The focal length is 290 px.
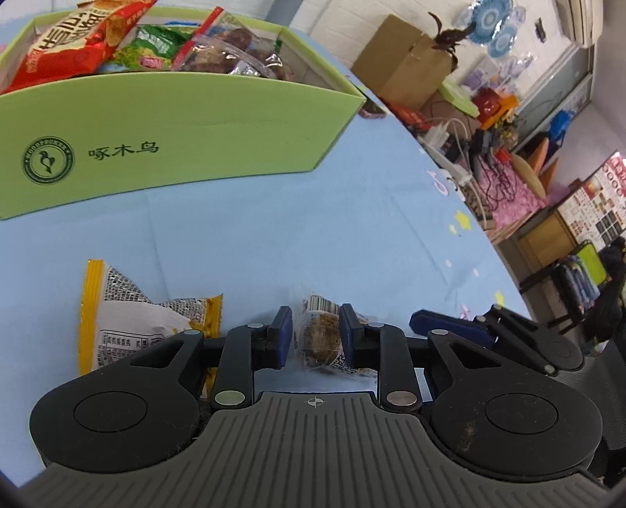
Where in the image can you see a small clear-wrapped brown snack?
(319, 340)

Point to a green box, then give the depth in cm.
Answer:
[176, 137], 15.6 cm

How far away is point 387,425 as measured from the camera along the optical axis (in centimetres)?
5.1

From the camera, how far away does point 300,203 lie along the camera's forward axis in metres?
0.246

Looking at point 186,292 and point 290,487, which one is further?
point 186,292

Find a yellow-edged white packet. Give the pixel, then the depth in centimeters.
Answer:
(129,324), 10.2 centimeters

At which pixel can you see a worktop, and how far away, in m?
[274,235], 0.213 m

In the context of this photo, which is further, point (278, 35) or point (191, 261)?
point (278, 35)

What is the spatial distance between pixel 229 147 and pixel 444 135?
747 mm

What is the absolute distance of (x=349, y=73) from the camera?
55.3 centimetres

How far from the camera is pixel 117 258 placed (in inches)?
5.63

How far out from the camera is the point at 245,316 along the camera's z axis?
168mm

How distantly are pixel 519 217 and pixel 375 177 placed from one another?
3.416ft

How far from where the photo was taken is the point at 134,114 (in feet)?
0.406

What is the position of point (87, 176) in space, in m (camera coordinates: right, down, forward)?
(-0.143, -0.042, 0.134)

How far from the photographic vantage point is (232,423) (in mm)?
51

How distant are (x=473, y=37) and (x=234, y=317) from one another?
1325 mm

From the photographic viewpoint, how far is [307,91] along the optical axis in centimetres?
17.8

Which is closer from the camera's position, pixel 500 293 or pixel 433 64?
pixel 500 293

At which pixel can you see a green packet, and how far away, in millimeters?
[157, 43], 140 millimeters

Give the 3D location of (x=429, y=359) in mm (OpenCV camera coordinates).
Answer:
(38, 40, 90)

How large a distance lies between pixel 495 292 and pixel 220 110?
0.385m

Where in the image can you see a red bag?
(74,39)
